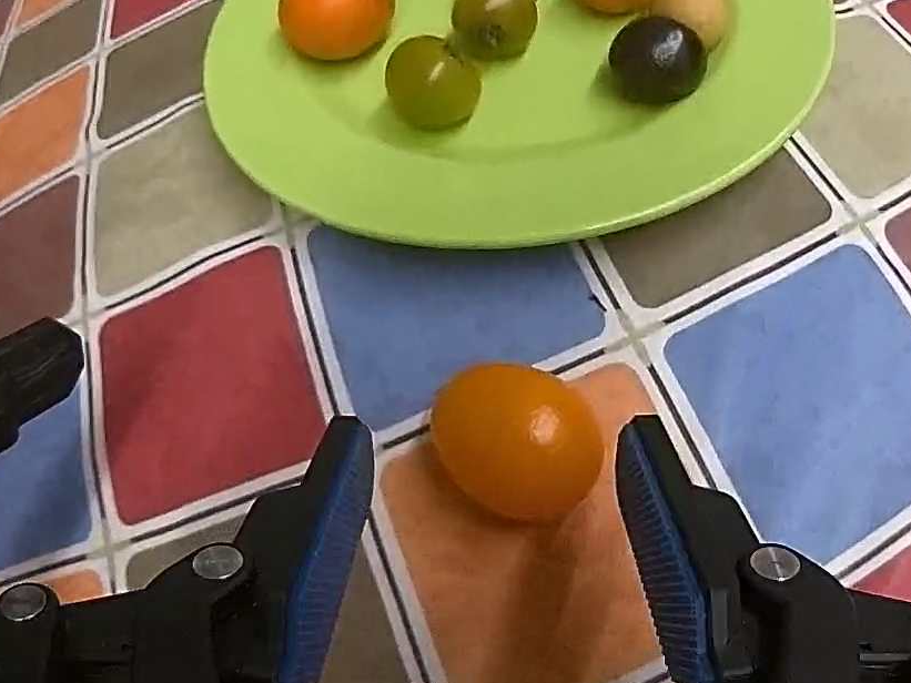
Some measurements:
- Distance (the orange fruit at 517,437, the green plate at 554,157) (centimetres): 8.5
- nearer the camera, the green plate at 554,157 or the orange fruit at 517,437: orange fruit
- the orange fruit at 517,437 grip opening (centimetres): 3.8
